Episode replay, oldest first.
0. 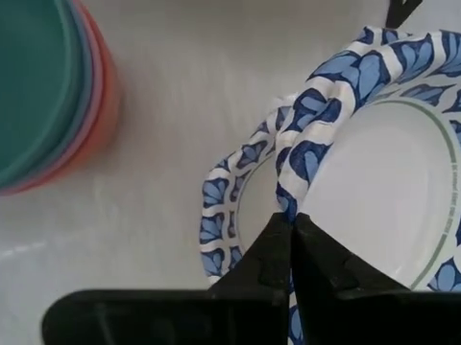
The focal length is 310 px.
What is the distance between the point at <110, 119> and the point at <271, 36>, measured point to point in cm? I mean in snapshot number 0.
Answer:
16.0 centimetres.
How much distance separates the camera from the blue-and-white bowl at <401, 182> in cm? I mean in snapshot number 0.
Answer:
15.9 centimetres.
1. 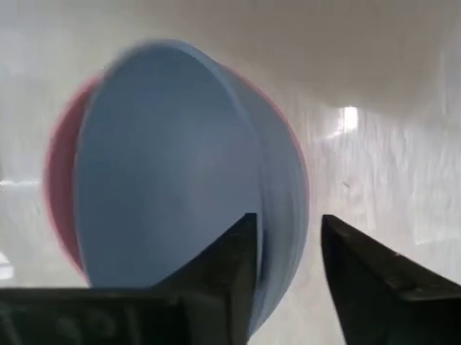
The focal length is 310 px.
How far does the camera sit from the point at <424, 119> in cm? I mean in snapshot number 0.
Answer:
15.1 centimetres.
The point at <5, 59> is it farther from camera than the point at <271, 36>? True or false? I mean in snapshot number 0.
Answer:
False.
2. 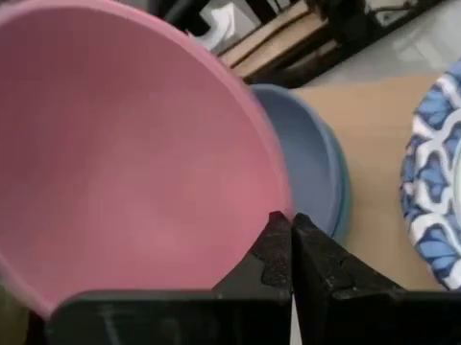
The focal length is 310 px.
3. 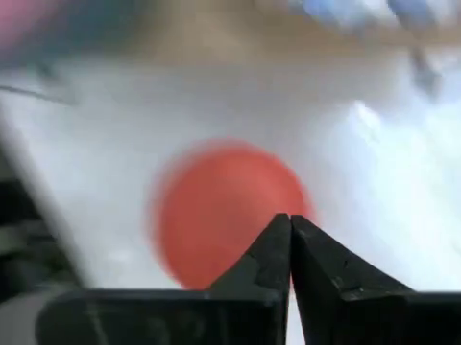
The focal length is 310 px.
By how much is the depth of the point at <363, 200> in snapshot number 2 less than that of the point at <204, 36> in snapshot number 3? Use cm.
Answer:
13.5 centimetres.
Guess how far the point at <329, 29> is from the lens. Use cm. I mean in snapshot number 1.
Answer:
24.7 centimetres.
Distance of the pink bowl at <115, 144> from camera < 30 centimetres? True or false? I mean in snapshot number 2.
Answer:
True.
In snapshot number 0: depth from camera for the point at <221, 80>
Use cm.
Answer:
28.4 centimetres.
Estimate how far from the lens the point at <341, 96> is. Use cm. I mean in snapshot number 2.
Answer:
28.1 centimetres.
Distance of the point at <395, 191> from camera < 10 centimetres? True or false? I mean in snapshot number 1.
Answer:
False.
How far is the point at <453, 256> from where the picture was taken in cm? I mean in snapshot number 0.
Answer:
15.9 centimetres.
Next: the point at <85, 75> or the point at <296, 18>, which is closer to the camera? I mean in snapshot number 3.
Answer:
The point at <296, 18>.
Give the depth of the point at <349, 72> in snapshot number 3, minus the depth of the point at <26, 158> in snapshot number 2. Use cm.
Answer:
18.0 centimetres.
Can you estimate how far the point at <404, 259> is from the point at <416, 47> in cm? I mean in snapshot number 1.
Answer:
24.0 centimetres.
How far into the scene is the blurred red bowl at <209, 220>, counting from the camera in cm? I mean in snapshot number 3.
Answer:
37.2 centimetres.
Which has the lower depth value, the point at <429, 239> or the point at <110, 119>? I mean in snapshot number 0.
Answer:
The point at <429, 239>.
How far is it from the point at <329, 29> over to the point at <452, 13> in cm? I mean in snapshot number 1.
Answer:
10.1 centimetres.
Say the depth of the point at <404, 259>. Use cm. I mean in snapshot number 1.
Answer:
6.6 centimetres.
